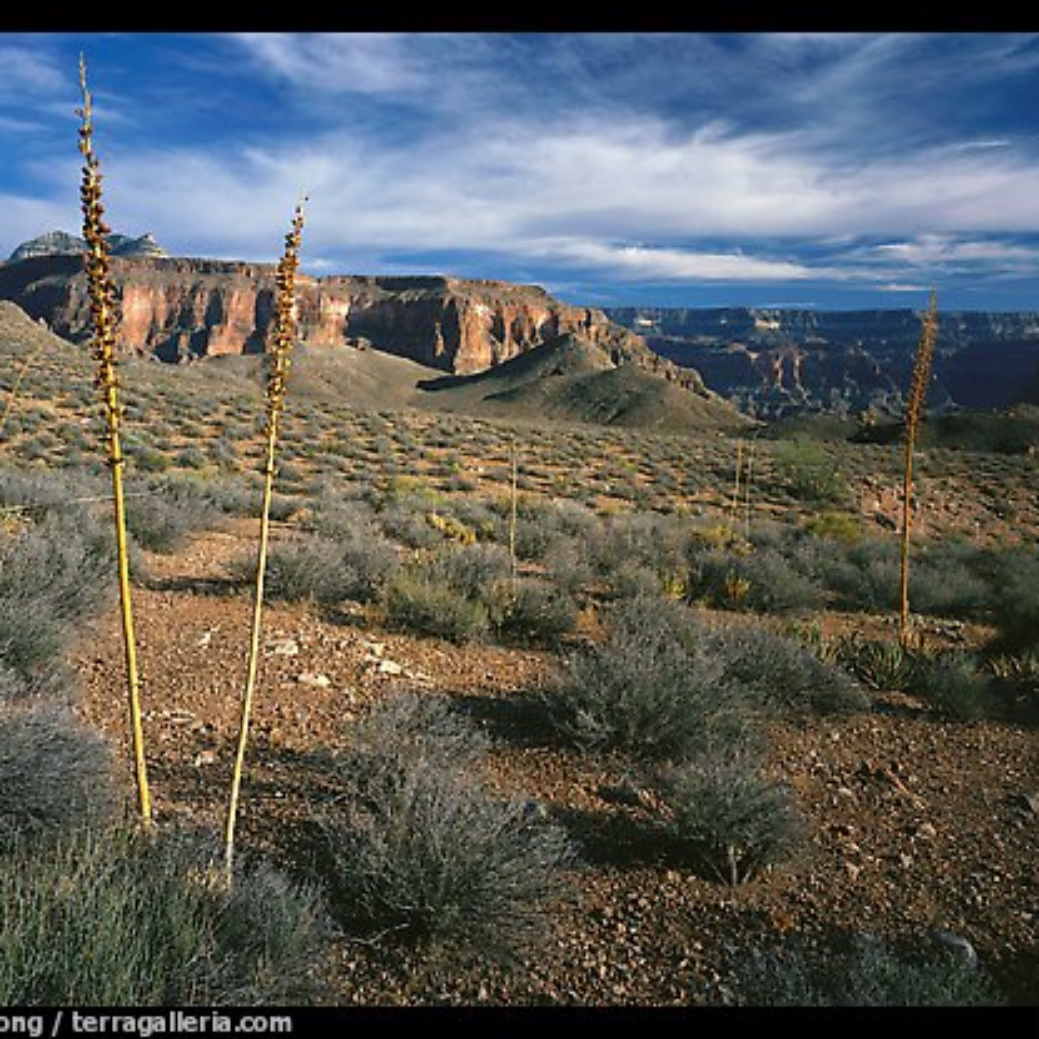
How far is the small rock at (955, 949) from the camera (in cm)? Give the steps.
Edge pixels: (931, 935), (977, 956)
True span ≈ 20.7 cm
Span in pixels = sqrt((977 - 931)^2 + (956 - 935)^2) = 51 px
Focal length ≈ 740 px
Depth = focal length * true span / span in pixels = 740 * 20.7 / 51 = 300.4 cm
